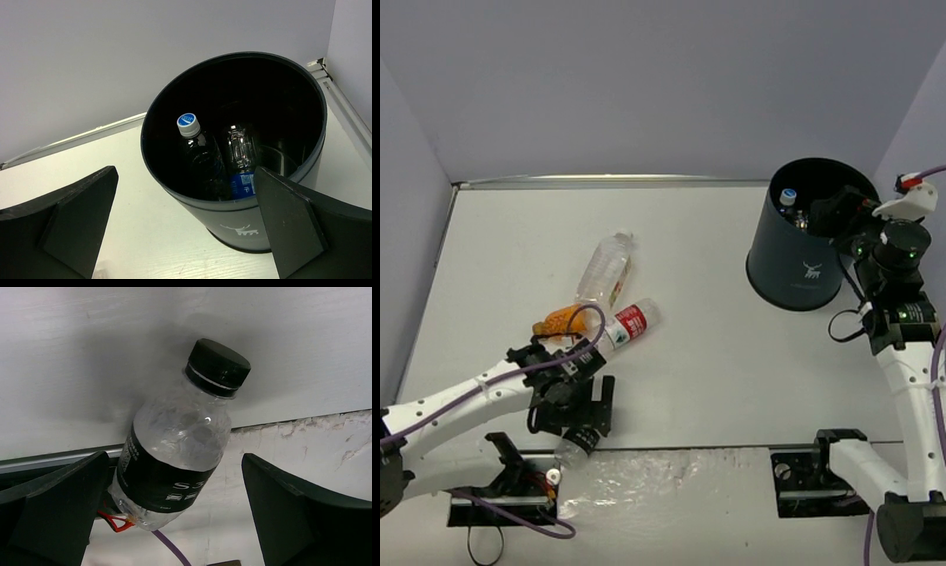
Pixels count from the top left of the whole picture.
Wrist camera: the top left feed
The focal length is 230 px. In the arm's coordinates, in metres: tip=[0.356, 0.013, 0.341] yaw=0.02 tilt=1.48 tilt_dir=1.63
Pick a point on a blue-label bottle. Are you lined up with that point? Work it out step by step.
Blue-label bottle: at (241, 166)
Going straight down, the gripper lands at: (226, 222)
Error right in the image ≈ 0.013 m
Error up in the image ≈ 0.129 m
Image right, in the arm's axes = (cos(yaw), sin(yaw)) = (cos(0.02), sin(0.02)) = (1.000, 0.020)
Image up, in the arm's axes = (-sin(yaw), cos(yaw)) = (-0.020, 1.000)
Move = error right · image right + error up · image up = 0.013 · (1.000, 0.020) + 0.129 · (-0.020, 1.000) = (0.010, 0.129) m
New position = tip + move = (0.356, 0.013) + (0.010, 0.129) = (0.366, 0.142) m
Distance to move = √(0.010² + 0.129²) = 0.129 m
Lined up (within 0.02 m)? 0.129 ≥ 0.02, so no
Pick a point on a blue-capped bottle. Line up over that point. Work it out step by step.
Blue-capped bottle: at (200, 160)
Going straight down, the gripper lands at: (226, 222)
Error right in the image ≈ -0.041 m
Error up in the image ≈ 0.113 m
Image right, in the arm's axes = (cos(yaw), sin(yaw)) = (cos(0.02), sin(0.02)) = (1.000, 0.020)
Image up, in the arm's axes = (-sin(yaw), cos(yaw)) = (-0.020, 1.000)
Move = error right · image right + error up · image up = -0.041 · (1.000, 0.020) + 0.113 · (-0.020, 1.000) = (-0.043, 0.112) m
New position = tip + move = (0.356, 0.013) + (-0.043, 0.112) = (0.313, 0.125) m
Distance to move = √((-0.043)² + 0.112²) = 0.120 m
Lined up already (within 0.02 m)? 0.120 ≥ 0.02, so no
